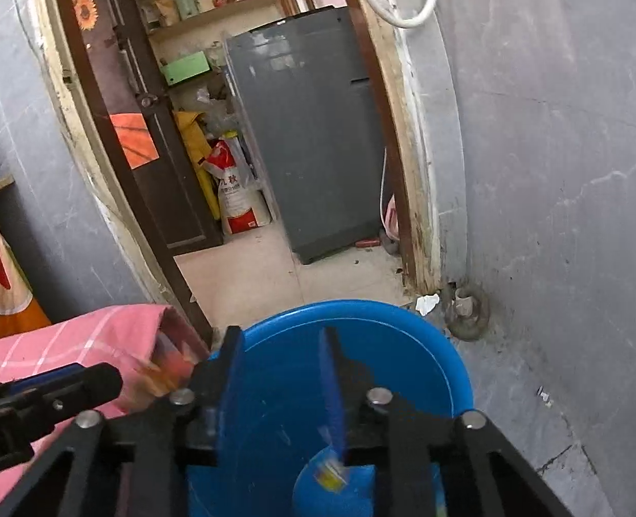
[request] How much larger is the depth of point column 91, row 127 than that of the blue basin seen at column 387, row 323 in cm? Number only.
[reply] 21.8
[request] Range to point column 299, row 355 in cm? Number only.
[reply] 35.2
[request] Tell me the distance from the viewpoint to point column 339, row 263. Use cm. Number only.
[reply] 115.0
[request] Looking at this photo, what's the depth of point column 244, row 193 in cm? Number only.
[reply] 151.2
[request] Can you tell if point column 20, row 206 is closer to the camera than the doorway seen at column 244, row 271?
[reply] yes
